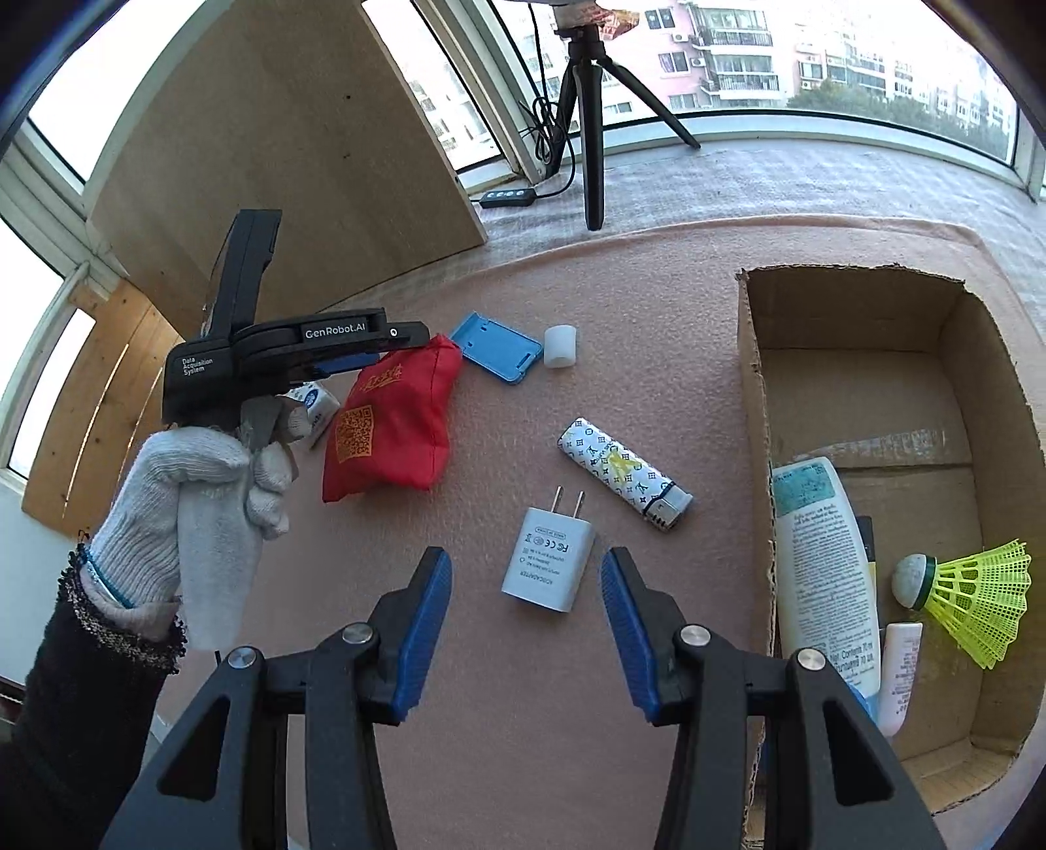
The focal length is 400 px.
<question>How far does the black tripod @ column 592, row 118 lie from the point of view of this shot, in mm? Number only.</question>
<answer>249</answer>
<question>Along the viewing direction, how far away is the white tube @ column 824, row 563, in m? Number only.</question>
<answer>0.132</answer>
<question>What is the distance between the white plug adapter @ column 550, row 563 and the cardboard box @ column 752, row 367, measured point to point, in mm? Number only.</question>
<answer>131</answer>
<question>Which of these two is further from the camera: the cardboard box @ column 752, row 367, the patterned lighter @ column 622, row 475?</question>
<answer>patterned lighter</answer>
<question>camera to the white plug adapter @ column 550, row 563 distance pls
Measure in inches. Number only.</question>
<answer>7.6</answer>
